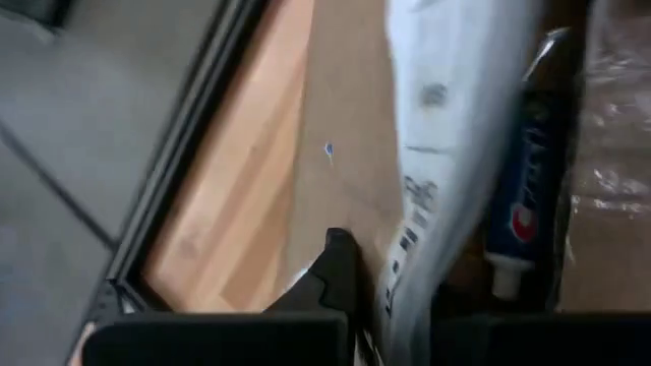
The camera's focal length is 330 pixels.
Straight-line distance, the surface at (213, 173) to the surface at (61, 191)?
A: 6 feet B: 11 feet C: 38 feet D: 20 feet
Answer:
A: 6 feet
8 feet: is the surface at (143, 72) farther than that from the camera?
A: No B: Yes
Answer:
A: No
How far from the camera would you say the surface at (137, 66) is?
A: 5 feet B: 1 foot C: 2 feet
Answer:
A: 5 feet
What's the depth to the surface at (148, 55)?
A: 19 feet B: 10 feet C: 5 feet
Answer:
C: 5 feet
